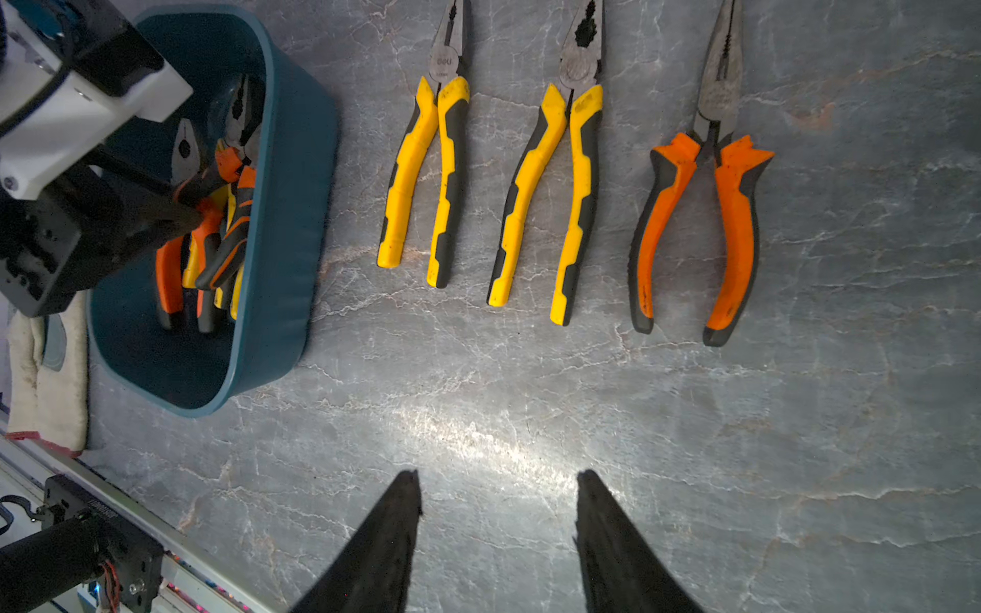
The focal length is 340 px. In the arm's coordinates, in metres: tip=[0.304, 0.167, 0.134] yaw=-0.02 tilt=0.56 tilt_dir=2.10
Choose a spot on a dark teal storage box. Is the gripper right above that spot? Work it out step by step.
Dark teal storage box: at (185, 371)
Going straight down, the gripper lands at: (558, 387)
Error right in the picture ≈ -0.290 m
Error up in the picture ≈ -0.004 m
Picture right, in the arm's axes = (cos(yaw), sin(yaw)) = (cos(-0.02), sin(-0.02)) = (1.000, -0.020)
Picture up, in the arm's axes = (-sin(yaw), cos(yaw)) = (0.020, 1.000)
Move = error right × picture right + error up × picture up = -0.290 × (1.000, -0.020) + (-0.004) × (0.020, 1.000) = (-0.290, 0.002) m
Target = tip + move = (0.304, 0.167) + (-0.290, 0.002) = (0.014, 0.169) m
Length of the move = √((-0.290)² + 0.002²) = 0.290 m
Lined up (within 0.02 m)? 0.290 ≥ 0.02, so no
